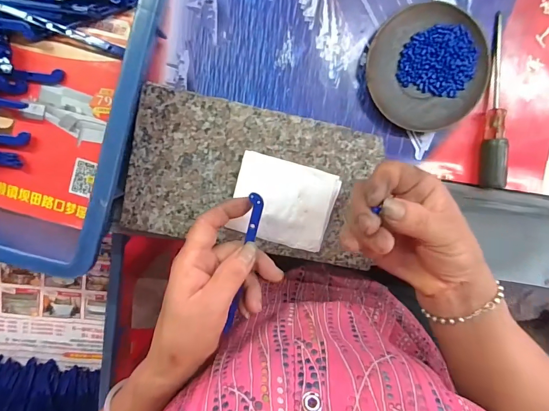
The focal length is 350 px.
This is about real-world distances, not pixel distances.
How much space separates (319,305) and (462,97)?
247mm

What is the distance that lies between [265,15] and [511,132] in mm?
273

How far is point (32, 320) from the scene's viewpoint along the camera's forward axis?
538 millimetres

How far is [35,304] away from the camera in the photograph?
1.745 feet

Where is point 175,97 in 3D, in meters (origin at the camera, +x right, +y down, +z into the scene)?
(-0.089, -0.097, 0.316)

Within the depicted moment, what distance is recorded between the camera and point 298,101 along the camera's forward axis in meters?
0.346

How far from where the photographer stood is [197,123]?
32.0 cm

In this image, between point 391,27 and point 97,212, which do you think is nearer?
point 97,212

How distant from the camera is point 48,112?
0.330 metres

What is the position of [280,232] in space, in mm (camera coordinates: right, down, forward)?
(6, 26, 338)

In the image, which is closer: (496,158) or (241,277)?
(241,277)

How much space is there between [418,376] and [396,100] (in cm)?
24.4

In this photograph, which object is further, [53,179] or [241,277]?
[53,179]

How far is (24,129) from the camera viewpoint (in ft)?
1.083

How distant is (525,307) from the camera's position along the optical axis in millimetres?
1063

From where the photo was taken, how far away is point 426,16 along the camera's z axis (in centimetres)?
32.7

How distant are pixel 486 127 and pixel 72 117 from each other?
0.403 meters

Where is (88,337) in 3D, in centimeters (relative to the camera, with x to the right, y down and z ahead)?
(-29.0, 20.6, 54.8)

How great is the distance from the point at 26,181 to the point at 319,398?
0.326 metres

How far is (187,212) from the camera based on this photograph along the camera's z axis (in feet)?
1.091

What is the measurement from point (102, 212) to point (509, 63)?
403 millimetres
